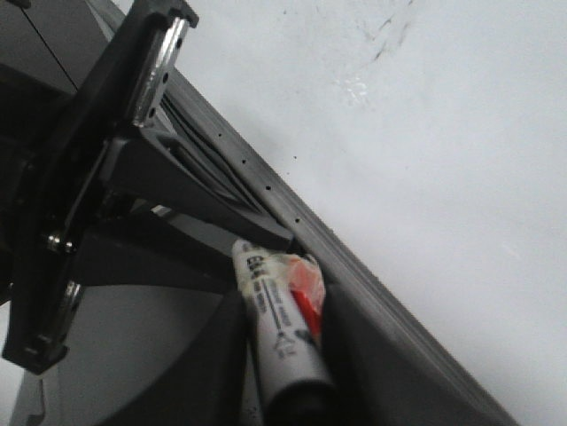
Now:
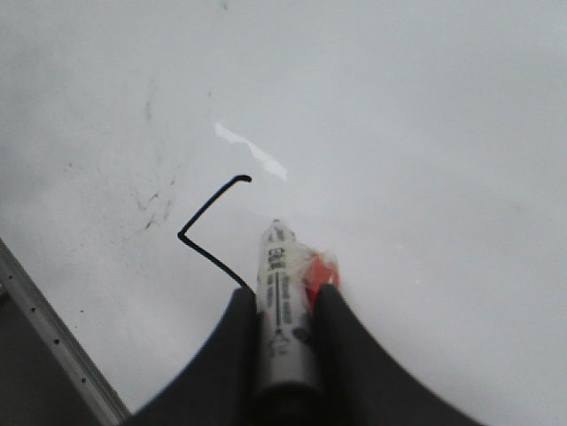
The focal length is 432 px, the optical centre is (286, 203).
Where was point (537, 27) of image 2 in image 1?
out of view
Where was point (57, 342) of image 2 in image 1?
[268, 188]
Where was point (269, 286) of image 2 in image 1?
moved
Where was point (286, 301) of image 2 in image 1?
moved
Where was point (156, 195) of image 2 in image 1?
[389, 21]
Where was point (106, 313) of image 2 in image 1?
[324, 155]
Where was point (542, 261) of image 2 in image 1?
out of view
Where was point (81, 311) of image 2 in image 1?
[295, 157]
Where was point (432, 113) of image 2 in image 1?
out of view
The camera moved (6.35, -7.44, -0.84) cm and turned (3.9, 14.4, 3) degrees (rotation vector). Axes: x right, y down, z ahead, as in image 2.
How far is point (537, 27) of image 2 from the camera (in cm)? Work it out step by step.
In image 1: out of view, so can't triangulate
Estimated depth ≈ 16.1 cm
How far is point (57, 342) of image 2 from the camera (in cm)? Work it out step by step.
In image 1: (268, 188)
Lens distortion: small
Corrected for the turn = (268, 188) rotated by (-3.9, -14.4, -3) degrees = (156, 221)
Shift in y = 221 - 342 = -121 px
Pixels from centre = 221 - 203 = 18 px
Depth = (focal length · move down - pixels from centre · move ahead) / shift = (432 · (-7.44) - 18 · (-0.84)) / (-121) = (-3214.08 - (-15.12)) / (-121) = -3198.96 / (-121) = 26.4 cm
